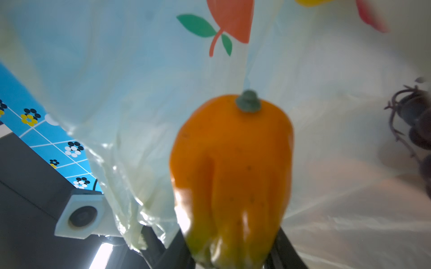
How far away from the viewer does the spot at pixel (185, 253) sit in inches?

Close to 2.5 inches.

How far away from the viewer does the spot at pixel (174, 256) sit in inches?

Close to 2.4 inches.

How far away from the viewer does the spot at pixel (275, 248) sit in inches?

Close to 2.6 inches.

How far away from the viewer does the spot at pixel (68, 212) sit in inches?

Close to 5.9 inches.

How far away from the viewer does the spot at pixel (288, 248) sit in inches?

Close to 2.5 inches.

